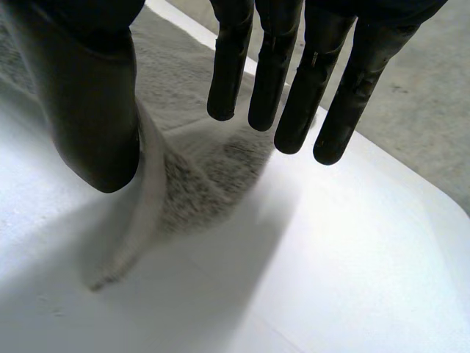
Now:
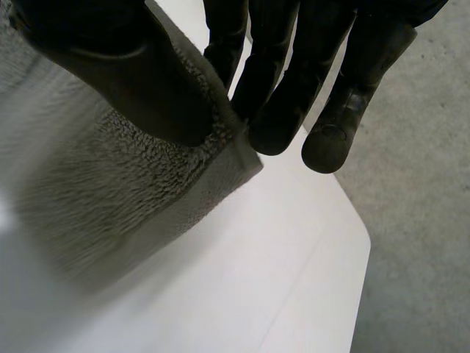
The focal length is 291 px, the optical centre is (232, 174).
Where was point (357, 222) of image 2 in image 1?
[437, 192]
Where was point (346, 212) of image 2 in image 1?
[423, 185]
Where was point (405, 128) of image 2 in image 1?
[449, 70]
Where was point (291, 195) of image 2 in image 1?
[376, 186]
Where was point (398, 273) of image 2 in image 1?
out of view
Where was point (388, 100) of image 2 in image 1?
[417, 49]
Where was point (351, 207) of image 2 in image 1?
[421, 179]
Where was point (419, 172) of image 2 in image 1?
out of view
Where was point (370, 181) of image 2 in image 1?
[431, 142]
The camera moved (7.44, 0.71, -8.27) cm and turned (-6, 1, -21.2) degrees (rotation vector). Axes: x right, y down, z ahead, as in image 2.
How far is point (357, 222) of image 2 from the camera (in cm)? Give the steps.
Match in image 1: (437, 192)
Lens distortion: small
Corrected for the turn = (437, 192) rotated by (6, -1, 21.2) degrees = (413, 232)
Shift in x = 413 - 357 = 56 px
Pixels from centre = 413 - 232 = 181 px
Depth = (focal length * move right - pixels from centre * move ahead) / shift = (291 * 7.44 - 181 * (-8.27)) / 56 = (2165.04 - (-1496.87)) / 56 = 3661.91 / 56 = 65.4 cm
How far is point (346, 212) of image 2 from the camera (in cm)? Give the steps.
Match in image 1: (423, 185)
Lens distortion: small
Corrected for the turn = (423, 185) rotated by (6, -1, 21.2) degrees = (403, 221)
Shift in x = 403 - 346 = 57 px
Pixels from centre = 403 - 232 = 171 px
Depth = (focal length * move right - pixels from centre * move ahead) / shift = (291 * 7.44 - 171 * (-8.27)) / 57 = (2165.04 - (-1414.17)) / 57 = 3579.21 / 57 = 62.8 cm
